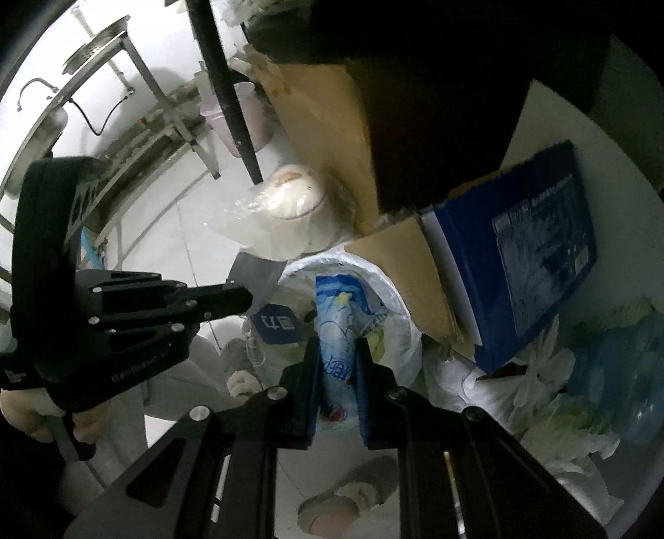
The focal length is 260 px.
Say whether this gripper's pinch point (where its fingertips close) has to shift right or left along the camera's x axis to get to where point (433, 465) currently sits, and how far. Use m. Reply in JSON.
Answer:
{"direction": "right", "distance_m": 0.023}

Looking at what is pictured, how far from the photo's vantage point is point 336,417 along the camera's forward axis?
0.091 meters

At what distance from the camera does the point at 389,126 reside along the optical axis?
0.330 meters

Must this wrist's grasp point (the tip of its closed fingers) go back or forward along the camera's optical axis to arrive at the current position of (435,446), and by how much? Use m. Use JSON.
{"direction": "back", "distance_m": 0.077}

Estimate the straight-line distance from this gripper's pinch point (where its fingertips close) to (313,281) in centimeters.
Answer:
28.8

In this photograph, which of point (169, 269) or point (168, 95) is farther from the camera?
point (168, 95)

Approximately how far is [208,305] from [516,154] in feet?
1.512

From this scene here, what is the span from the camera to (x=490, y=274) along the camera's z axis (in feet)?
0.642

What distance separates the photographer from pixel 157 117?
903 mm

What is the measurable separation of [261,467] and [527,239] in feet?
0.866

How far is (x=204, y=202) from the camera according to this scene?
2.854 ft

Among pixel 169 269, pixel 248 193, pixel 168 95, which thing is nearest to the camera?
pixel 248 193

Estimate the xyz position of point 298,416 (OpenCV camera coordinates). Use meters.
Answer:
(-0.012, 0.043, 0.070)

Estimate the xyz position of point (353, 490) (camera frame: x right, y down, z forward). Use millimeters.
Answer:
(35, 428, 375)

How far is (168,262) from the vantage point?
0.797 m

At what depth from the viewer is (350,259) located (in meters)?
0.361

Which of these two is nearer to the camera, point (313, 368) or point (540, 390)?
point (313, 368)

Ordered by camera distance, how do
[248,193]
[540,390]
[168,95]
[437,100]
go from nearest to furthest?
1. [540,390]
2. [437,100]
3. [248,193]
4. [168,95]

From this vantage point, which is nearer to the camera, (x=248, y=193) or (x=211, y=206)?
(x=248, y=193)

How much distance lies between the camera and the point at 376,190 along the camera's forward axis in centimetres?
45.2

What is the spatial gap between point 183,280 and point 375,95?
78.6 cm

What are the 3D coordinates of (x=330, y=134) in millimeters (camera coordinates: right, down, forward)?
(-12, -265, 422)

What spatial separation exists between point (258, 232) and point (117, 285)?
45.0 centimetres

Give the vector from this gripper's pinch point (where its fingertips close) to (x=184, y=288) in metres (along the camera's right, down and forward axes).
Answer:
(-0.107, -0.028, 0.025)

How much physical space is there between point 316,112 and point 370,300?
403mm

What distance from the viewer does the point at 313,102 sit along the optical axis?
1.167 feet

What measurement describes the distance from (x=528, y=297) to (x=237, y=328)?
658mm
